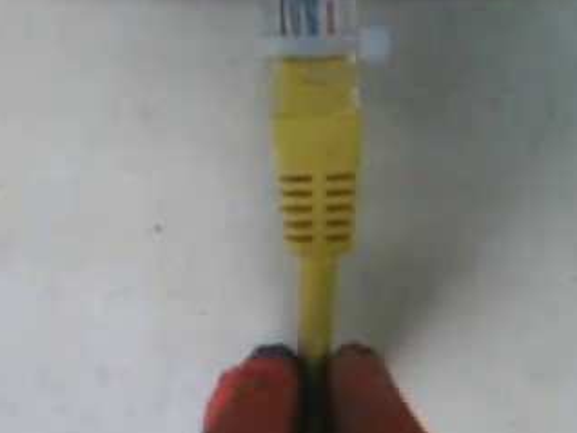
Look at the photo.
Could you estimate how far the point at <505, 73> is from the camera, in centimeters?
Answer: Approx. 13.1cm
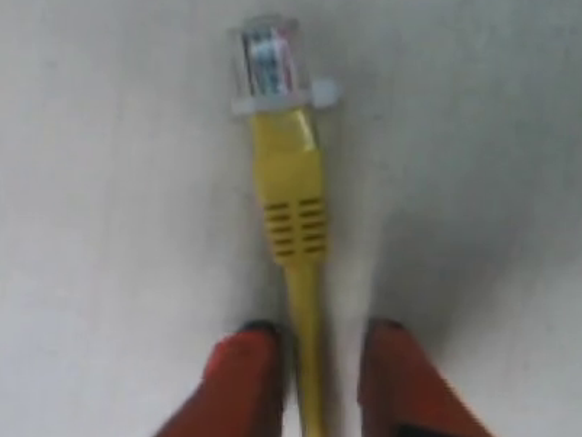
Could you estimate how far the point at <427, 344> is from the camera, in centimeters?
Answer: Approx. 12.3cm
